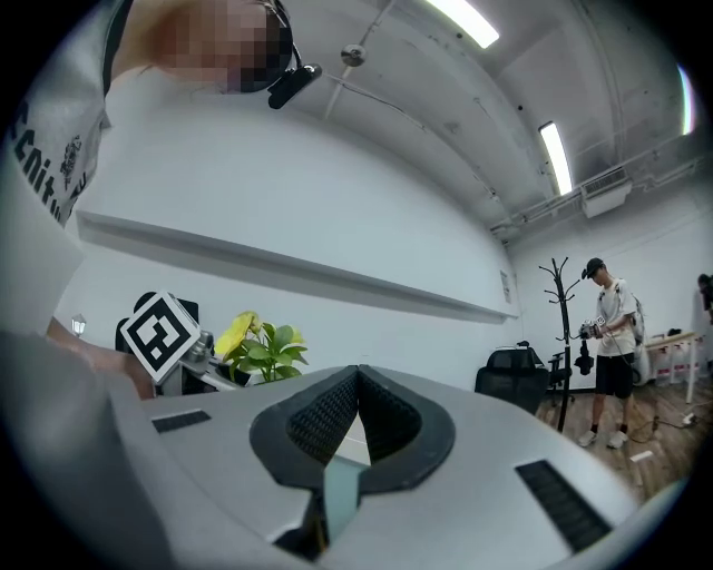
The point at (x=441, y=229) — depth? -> 1.67m.
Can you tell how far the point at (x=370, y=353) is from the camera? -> 1.10m.
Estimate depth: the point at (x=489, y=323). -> 2.06m.
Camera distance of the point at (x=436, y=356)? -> 1.38m.
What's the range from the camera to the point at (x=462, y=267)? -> 1.70m.
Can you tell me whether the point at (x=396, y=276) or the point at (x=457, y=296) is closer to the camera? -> The point at (x=396, y=276).
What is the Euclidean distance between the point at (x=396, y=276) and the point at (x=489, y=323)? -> 1.98m.
